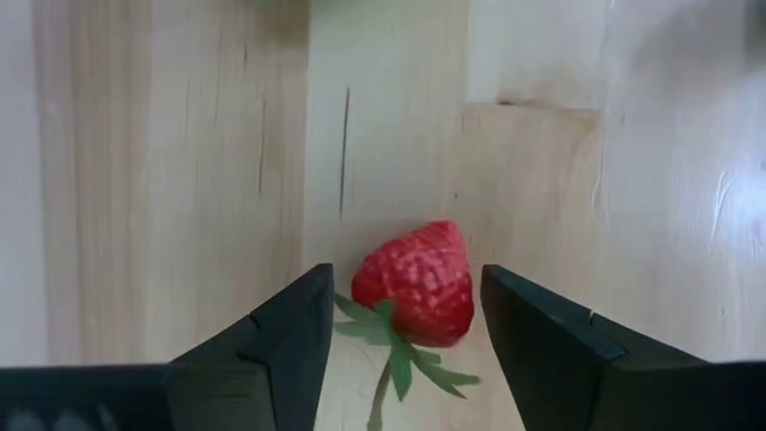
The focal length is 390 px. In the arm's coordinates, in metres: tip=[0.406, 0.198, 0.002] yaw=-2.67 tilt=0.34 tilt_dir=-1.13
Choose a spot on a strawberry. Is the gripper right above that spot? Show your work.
Strawberry: pixel (417, 284)
Where the gripper would land: (419, 282)
Error right in the image ≈ -0.001 m
Error up in the image ≈ 0.002 m
Image right, in the arm's axes = (cos(yaw), sin(yaw)) = (cos(-2.67), sin(-2.67)) = (-0.891, -0.454)
Image up, in the arm's axes = (-sin(yaw), cos(yaw)) = (0.454, -0.891)
Move = error right × image right + error up × image up = -0.001 × (-0.891, -0.454) + 0.002 × (0.454, -0.891) = (0.002, -0.001) m
Target = tip + move = (0.406, 0.198) + (0.002, -0.001) = (0.408, 0.197) m
Length of the move = √(0.002² + (-0.001)²) = 0.002 m
Lined up (within 0.02 m)? 0.002 < 0.02, so yes
